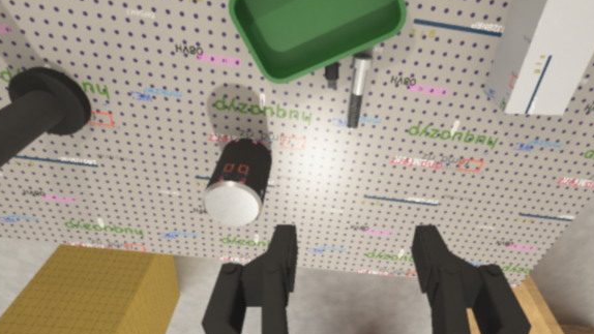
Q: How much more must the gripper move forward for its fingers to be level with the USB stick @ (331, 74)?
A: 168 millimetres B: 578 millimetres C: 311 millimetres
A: C
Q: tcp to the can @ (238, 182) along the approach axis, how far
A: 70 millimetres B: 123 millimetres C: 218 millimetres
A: C
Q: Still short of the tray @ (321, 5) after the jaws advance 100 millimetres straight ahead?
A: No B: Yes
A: B
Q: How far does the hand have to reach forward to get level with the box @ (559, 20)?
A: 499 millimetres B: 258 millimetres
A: B
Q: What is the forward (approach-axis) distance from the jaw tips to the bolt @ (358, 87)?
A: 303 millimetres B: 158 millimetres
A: A
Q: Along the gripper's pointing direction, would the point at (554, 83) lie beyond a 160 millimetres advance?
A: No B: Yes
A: B
